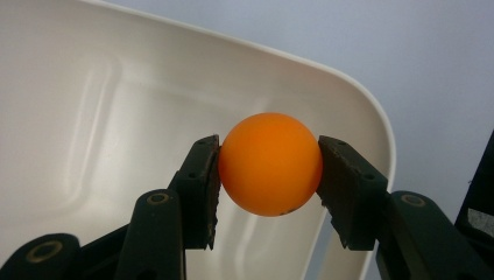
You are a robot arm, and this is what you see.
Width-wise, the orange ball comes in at 0.04 metres.
